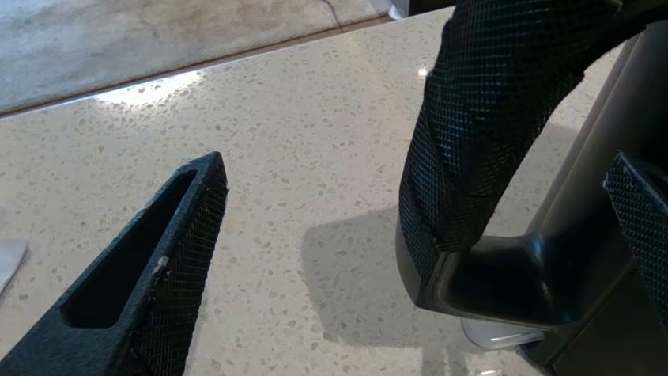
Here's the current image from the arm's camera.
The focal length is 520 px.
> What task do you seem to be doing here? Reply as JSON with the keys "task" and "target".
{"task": "reaching for or gripping an object", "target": "dark object with a handle-like loop"}
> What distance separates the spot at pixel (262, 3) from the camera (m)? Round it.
1.74
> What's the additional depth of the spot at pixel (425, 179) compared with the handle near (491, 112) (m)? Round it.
0.02
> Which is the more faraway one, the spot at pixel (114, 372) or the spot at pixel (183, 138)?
spot at pixel (183, 138)
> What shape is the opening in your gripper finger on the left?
An elongated slot with rounded corners
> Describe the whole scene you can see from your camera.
Dark gripper fingers covered in black mesh reach over a pale, speckled countertop. On the right is a glossy dark object with a handle-like loop, which casts a shadow on the counter. Beyond the counter's edge, a greyish floor or rug is visible at the top left.
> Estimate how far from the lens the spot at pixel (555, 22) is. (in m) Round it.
0.09
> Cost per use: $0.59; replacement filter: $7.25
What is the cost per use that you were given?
The cost per use is $0.59.
